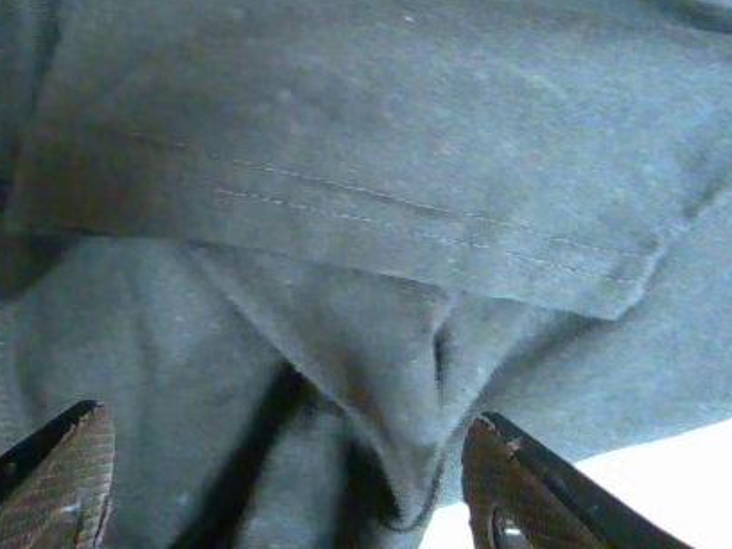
What forward advance puts the fingertips level with the black fabric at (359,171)? A rough figure will do. Looks like 62 mm.
The black fabric: left or right of the hand? Right, I think.
